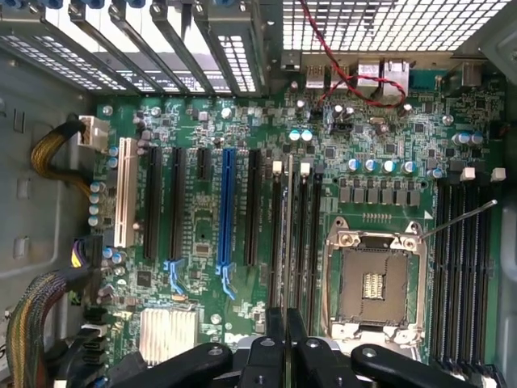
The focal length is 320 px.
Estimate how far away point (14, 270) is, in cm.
20.1
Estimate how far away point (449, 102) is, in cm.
24.2
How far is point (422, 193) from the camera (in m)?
0.243
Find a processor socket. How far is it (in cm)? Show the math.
Position in the image: (373, 283)
Opposite edges: (322, 278), (426, 284)
Size in the image = sqrt((426 - 322)^2 + (284 - 278)^2) = 104 px
Physical size: about 7.9 cm
Distance = focal length * physical size / size in the image = 320 * 7.9 / 104 = 24.3 cm
